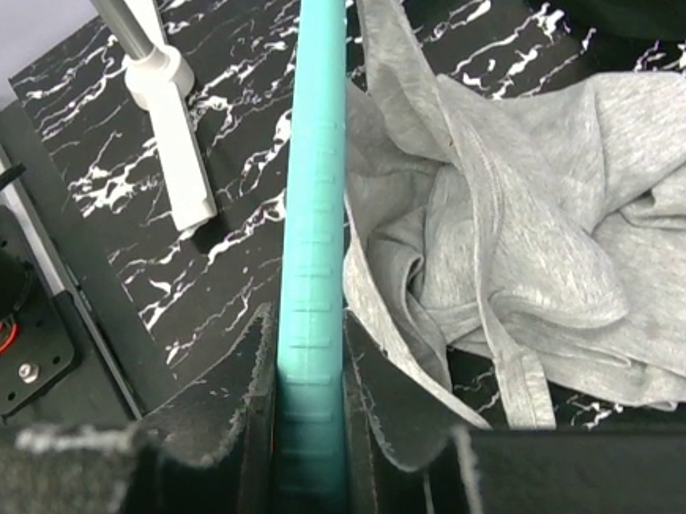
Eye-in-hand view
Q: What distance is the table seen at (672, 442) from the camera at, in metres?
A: It's roughly 0.035 m from the lens.
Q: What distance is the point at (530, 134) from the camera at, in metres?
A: It's roughly 0.374 m from the lens.
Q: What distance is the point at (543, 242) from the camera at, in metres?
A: It's roughly 0.295 m from the lens.
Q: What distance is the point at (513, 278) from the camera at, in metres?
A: It's roughly 0.313 m from the lens.
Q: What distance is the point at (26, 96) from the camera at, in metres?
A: It's roughly 0.624 m from the lens.
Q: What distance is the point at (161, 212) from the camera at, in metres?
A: It's roughly 0.491 m from the lens.
